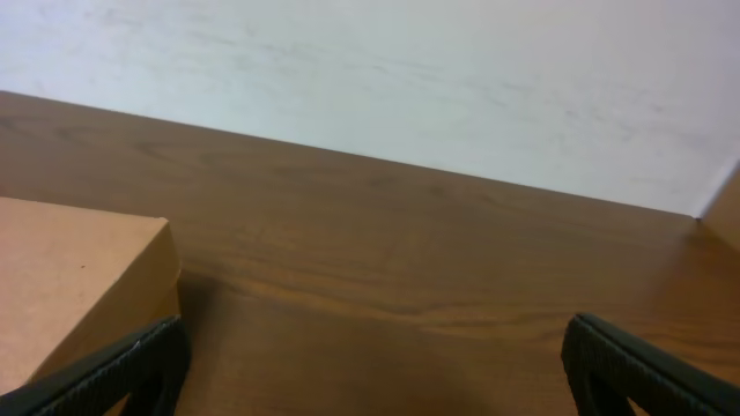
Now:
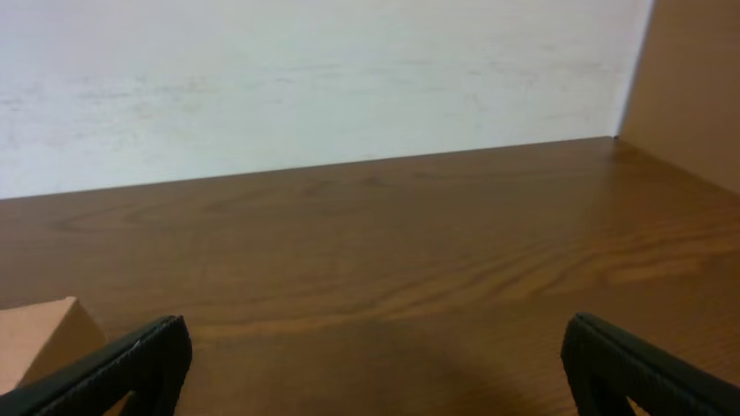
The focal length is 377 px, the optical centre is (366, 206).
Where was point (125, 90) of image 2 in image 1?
[233, 38]
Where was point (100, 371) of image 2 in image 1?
on the gripper
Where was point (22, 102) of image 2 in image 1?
[142, 25]
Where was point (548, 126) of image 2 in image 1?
[627, 187]
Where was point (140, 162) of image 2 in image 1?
[225, 108]
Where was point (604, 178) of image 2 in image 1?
[676, 258]
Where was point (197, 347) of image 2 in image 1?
[244, 298]
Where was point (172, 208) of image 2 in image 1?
[243, 160]
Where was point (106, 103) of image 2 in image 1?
[213, 46]
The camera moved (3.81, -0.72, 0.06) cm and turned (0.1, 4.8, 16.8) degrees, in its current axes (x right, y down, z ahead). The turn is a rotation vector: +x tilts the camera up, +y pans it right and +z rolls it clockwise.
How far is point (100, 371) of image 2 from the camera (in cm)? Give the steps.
Same point in image 1: it moves with the camera, so can't triangulate
Depth by eye ≈ 6.6 cm
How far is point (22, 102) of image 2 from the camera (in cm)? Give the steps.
Same point in image 1: (142, 25)
Lens distortion: small
Corrected for the turn = (142, 25) rotated by (-0.1, -4.8, -16.8) degrees = (51, 96)
Disparity in x = 51 − 22 = 29 px
Pixels from centre = 51 − 366 = -315 px
Depth = (focal length × move right − pixels from centre × move ahead) / disparity = (377 × 3.81 − (-315) × 0.06) / 29 = (1436.37 − (-18.9)) / 29 = 1455.27 / 29 = 50.2 cm
